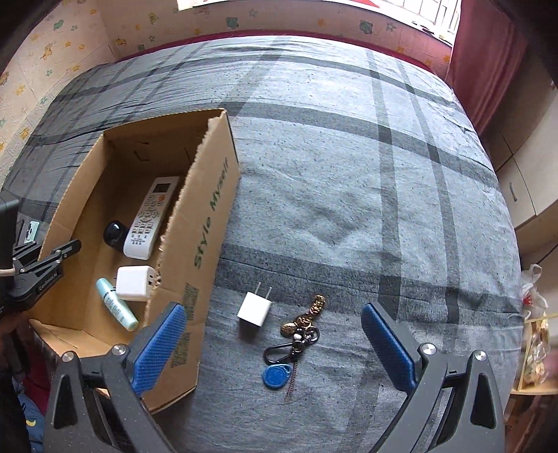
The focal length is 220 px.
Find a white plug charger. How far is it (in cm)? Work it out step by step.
Location: (254, 307)
Edge pixels: (244, 298), (269, 308)
Size in pixels = √((269 − 244)² + (308 − 298)²) = 27 px
Real size ≈ 2.8 cm
Distance = focal length × real size ÷ size in pixels = 220 × 2.8 ÷ 27 = 22.8 cm
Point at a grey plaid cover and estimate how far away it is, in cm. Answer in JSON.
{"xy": [369, 192], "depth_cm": 28.3}
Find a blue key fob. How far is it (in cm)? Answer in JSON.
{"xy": [276, 376], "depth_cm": 19.7}
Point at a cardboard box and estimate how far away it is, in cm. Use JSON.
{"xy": [192, 145], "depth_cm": 25.0}
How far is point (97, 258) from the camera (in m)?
0.26
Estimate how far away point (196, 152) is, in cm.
26.1
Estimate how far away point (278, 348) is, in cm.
21.4
